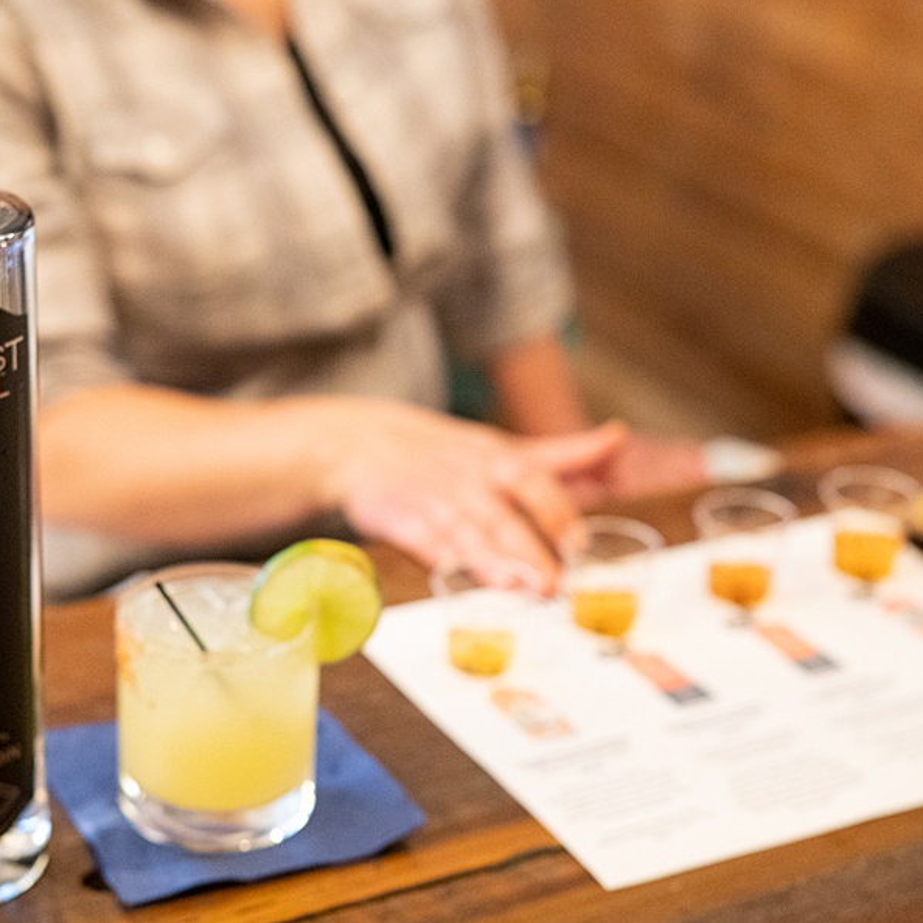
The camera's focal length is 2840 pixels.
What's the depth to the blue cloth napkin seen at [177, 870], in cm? The blue cloth napkin seen at [177, 870] sits about 96.1 centimeters away.
